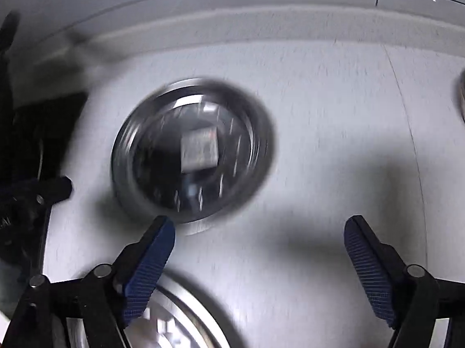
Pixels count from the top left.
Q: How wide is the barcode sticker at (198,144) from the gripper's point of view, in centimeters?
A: approx. 4 centimeters
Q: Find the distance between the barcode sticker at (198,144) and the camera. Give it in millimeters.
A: approx. 249 millimeters
